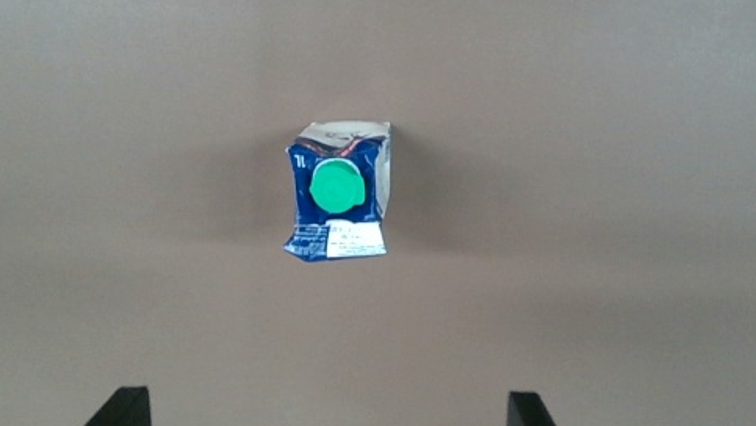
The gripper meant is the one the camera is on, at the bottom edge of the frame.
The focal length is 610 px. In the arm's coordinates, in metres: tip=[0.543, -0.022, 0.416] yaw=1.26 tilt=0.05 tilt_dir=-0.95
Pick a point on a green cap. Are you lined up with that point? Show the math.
Green cap: pixel (337, 190)
Where the gripper would land: (365, 223)
Offset right in the picture ≈ -0.017 m
Offset up in the picture ≈ 0.022 m
Picture right, in the arm's axes = (cos(yaw), sin(yaw)) = (cos(1.26), sin(1.26)) = (0.306, 0.952)
Picture up, in the arm's axes = (-sin(yaw), cos(yaw)) = (-0.952, 0.306)
Move = offset right × picture right + offset up × picture up = -0.017 × (0.306, 0.952) + 0.022 × (-0.952, 0.306) = (-0.026, -0.009) m
New position = tip + move = (0.543, -0.022) + (-0.026, -0.009) = (0.517, -0.031) m
Distance to move = √((-0.026)² + (-0.009)²) = 0.028 m
Lined up (within 0.02 m)? 0.028 ≥ 0.02, so no
